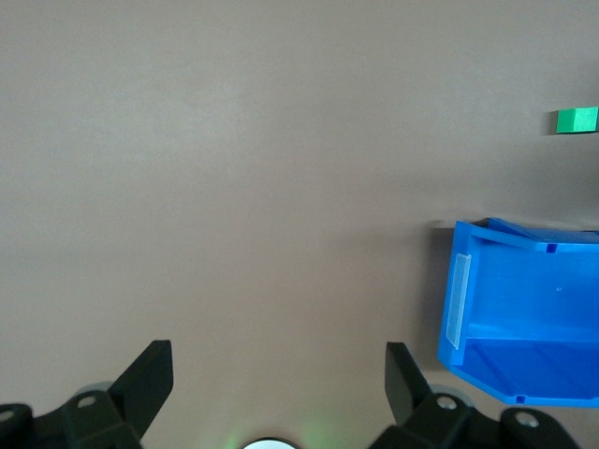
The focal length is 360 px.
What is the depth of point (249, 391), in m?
0.671
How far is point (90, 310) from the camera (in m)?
0.644
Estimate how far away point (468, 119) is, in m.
0.557
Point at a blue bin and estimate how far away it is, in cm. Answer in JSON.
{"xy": [524, 299], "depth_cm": 62.0}
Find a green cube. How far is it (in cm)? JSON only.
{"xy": [576, 120], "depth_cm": 52.2}
